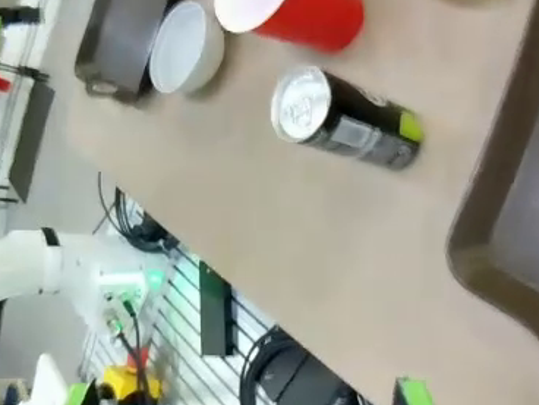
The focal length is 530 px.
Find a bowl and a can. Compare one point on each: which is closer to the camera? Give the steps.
Bowl: at (185, 60), depth ≈ 60.5 cm
Can: at (322, 112), depth ≈ 32.0 cm
Depths: 32.0 < 60.5
Closer to the camera: can
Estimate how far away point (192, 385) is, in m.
0.835
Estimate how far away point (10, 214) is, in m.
4.327
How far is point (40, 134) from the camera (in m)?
3.889
